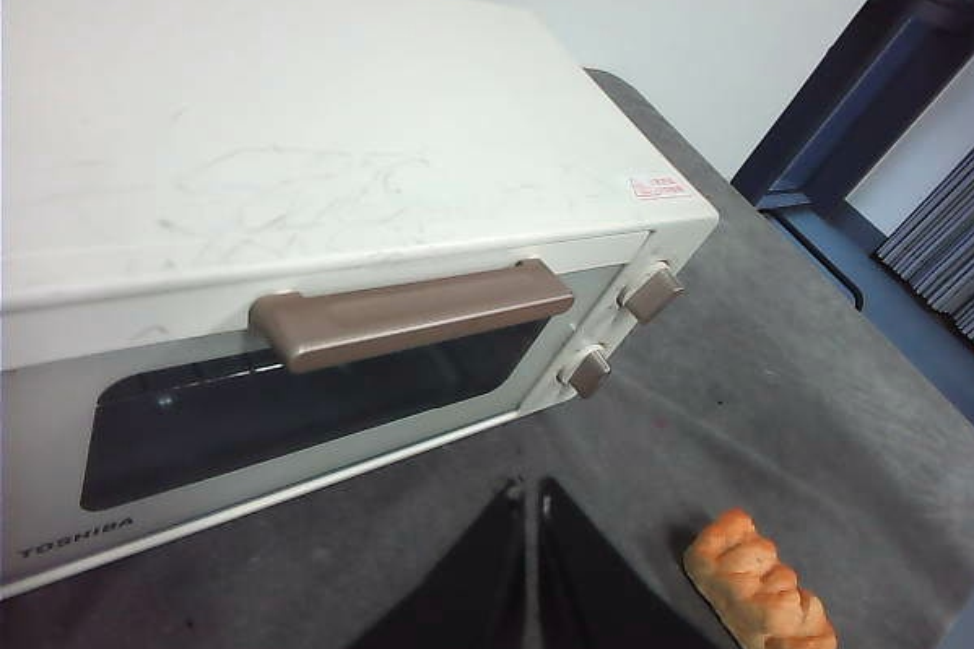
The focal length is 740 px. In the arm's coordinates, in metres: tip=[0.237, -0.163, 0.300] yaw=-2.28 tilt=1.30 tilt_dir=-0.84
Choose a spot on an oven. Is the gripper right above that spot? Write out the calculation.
Oven: at (326, 226)
Where the gripper would land: below the picture
Offset right in the picture ≈ -0.054 m
Offset up in the picture ≈ 0.142 m
Picture right, in the arm's axes = (cos(yaw), sin(yaw)) = (cos(-2.28), sin(-2.28)) = (-0.651, -0.759)
Picture up, in the arm's axes = (-sin(yaw), cos(yaw)) = (0.759, -0.651)
Move = offset right * picture right + offset up * picture up = -0.054 * (-0.651, -0.759) + 0.142 * (0.759, -0.651) = (0.143, -0.051) m
Target = tip + move = (0.237, -0.163) + (0.143, -0.051) = (0.380, -0.214) m
Distance to move = sqrt(0.143^2 + (-0.051)^2) = 0.152 m
Lined up (within 0.02 m)? 0.152 >= 0.02, so no
